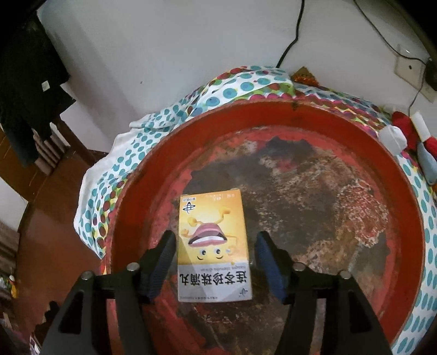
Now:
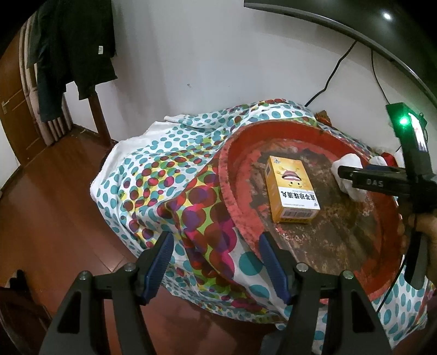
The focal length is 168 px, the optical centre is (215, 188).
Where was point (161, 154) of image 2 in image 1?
[119, 179]
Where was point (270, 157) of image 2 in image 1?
[181, 199]
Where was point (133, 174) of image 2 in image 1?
[97, 209]
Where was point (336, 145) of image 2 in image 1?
[324, 120]
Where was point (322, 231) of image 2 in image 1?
[274, 306]
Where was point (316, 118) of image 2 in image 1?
[295, 80]
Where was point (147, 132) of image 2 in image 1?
[113, 149]
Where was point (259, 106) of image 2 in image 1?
[209, 86]
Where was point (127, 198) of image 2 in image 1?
[98, 235]
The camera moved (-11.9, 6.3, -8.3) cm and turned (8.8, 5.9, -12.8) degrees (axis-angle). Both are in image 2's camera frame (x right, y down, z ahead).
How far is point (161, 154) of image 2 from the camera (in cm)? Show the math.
In image 1: (119, 179)
Lens distortion: too large to triangulate
Depth by eye ~ 41.0 cm
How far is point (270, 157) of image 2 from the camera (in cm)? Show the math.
In image 1: (181, 199)
Lens distortion: small
Corrected for the turn = (181, 199) rotated by (-8.8, -5.9, 12.8) degrees = (157, 216)
Parallax in x = 157 - 270 = -113 px
Pixels from centre = 157 - 215 = -58 px
Depth = (focal length * move right - pixels from centre * move ahead) / parallax = (168 * (-11.9) - (-58) * (-8.3)) / (-113) = (-1999.2 - 481.4) / (-113) = -2480.6 / (-113) = 22.0 cm
